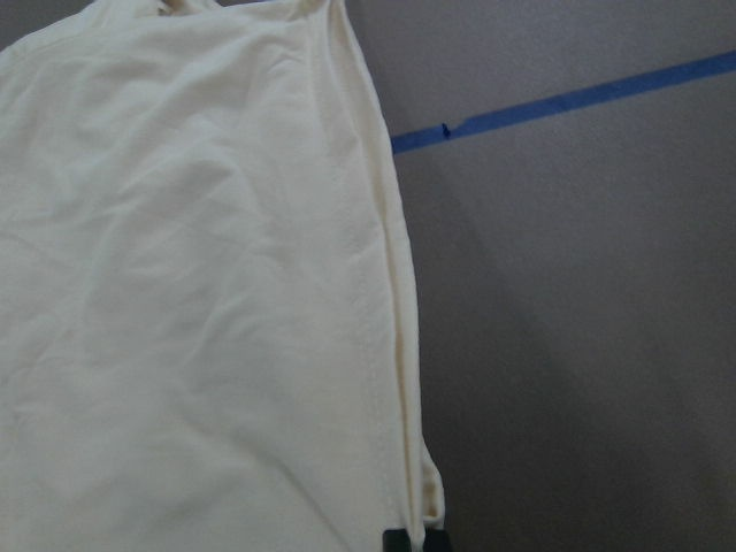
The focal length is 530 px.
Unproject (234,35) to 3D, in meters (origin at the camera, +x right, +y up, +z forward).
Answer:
(-0.077, 0.136, 0.301)

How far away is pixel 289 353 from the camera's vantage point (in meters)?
0.248

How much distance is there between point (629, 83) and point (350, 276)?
0.164m

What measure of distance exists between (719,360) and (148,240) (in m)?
0.271

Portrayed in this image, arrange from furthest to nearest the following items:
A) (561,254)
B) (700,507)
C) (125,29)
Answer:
(125,29) > (561,254) > (700,507)

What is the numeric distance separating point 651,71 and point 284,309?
0.210 m

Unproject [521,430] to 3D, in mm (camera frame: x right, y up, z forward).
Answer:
(63, -65, 221)

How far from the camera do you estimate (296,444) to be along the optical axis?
9.36 inches

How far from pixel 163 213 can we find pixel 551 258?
196 mm

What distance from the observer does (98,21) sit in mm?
337

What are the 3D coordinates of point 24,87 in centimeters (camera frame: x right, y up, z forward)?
(-21.6, 11.7, 33.1)

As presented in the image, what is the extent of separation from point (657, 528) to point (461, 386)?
0.089 m

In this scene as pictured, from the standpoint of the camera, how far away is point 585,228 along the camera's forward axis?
0.239 metres

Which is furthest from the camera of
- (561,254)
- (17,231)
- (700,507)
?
(17,231)

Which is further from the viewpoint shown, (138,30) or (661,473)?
(138,30)

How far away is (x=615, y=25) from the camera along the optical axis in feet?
0.876

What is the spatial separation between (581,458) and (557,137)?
14.6 cm

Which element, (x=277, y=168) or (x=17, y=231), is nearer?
(x=277, y=168)

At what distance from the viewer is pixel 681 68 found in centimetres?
25.3

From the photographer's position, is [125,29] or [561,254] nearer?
[561,254]

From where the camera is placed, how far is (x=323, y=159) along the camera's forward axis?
262 millimetres

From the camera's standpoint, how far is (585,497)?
20.9 centimetres

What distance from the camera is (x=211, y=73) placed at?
0.294m
